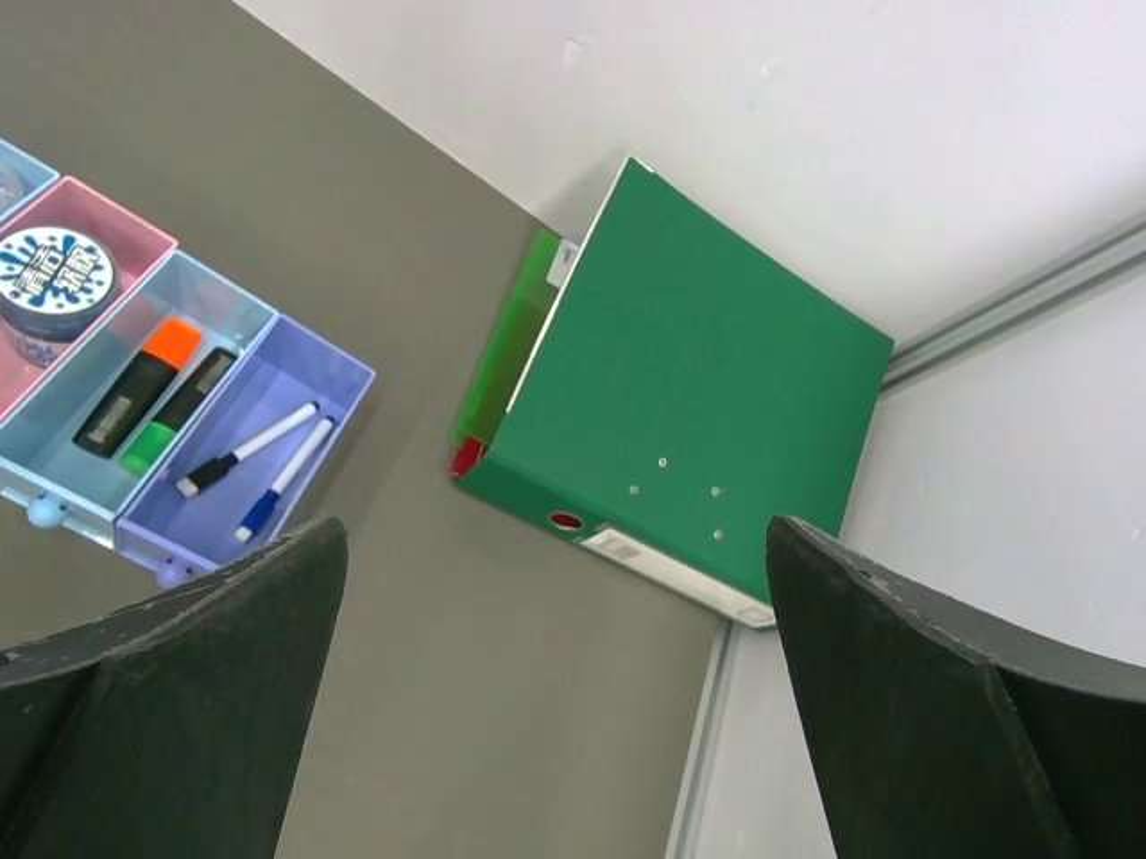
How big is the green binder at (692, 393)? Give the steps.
Real size ≈ 34.6 cm
Edge pixels: (507, 306), (855, 470)
Size in the image = √((855 - 507)² + (470 - 306)²) = 385 px
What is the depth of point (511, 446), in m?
0.505
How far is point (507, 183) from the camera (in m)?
0.692
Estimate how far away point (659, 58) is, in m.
0.548
